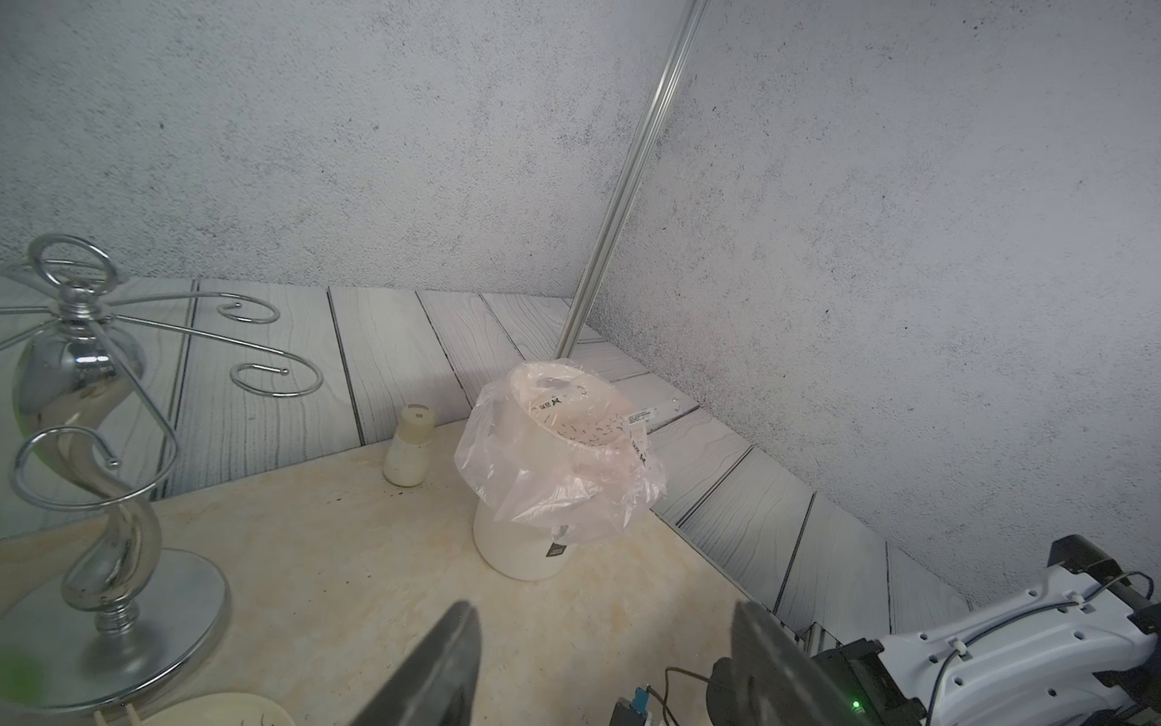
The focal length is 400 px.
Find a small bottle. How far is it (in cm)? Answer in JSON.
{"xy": [409, 455], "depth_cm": 59.7}
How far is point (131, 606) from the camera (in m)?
0.348
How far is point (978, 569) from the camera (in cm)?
60.4
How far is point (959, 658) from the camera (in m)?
0.326
